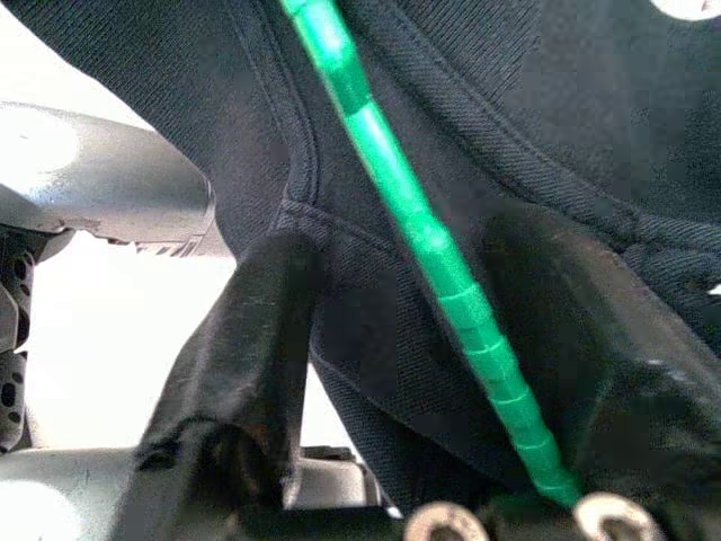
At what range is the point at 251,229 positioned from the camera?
119mm

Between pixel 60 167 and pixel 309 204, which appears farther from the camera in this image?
pixel 60 167

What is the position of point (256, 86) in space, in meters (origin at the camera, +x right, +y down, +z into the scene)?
(-0.025, -0.042, 0.104)

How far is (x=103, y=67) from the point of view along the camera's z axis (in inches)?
4.24

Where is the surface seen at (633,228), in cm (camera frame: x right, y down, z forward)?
(6.1, -0.9, 10.3)

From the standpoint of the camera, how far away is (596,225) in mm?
103

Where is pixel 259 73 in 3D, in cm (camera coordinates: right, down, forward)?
(-2.4, -4.4, 10.2)

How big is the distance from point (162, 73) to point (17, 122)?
0.177m

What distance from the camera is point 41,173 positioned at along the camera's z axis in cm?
23.1

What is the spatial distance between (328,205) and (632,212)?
70 millimetres

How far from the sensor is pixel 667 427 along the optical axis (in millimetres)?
55

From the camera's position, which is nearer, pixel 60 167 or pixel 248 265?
pixel 248 265

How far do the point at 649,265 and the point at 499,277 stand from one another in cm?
3.4

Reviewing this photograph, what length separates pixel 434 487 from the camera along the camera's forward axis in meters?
0.098

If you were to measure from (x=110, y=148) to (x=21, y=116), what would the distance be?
0.042m

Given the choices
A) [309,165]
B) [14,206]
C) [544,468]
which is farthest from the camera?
[14,206]

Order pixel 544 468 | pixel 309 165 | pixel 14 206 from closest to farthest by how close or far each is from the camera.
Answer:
pixel 544 468, pixel 309 165, pixel 14 206

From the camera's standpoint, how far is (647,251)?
3.82 inches

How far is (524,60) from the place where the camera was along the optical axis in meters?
0.101

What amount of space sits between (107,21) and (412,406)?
111 millimetres

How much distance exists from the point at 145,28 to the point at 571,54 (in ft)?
0.324

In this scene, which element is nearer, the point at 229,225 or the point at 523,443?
the point at 523,443

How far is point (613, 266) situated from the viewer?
0.066m
